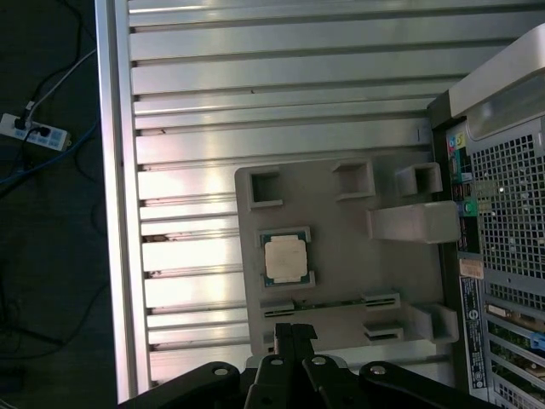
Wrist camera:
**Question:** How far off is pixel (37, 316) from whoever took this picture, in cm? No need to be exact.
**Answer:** 115

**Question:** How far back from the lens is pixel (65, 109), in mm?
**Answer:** 1180

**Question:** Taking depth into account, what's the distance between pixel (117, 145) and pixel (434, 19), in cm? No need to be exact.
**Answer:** 39

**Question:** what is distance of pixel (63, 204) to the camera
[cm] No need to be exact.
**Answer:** 116

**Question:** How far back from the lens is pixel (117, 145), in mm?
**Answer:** 375

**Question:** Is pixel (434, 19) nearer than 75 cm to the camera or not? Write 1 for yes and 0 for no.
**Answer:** 1

